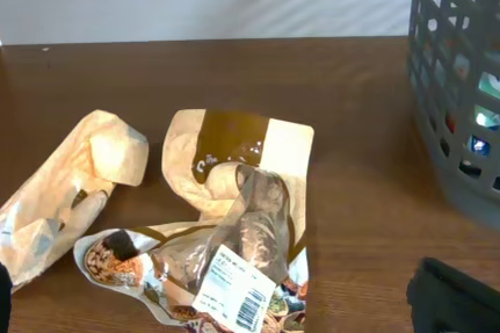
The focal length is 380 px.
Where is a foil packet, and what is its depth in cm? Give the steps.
Location: (64, 181)
Endpoints: (16, 192), (69, 249)
Apparent size = √((69 − 16)² + (249 − 192)²) = 78 px
Real size ≈ 6.1 cm
Depth = focal length × real size / apparent size = 380 × 6.1 / 78 = 29.7 cm
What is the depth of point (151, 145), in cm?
40.6
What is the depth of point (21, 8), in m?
0.642
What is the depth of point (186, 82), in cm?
51.0
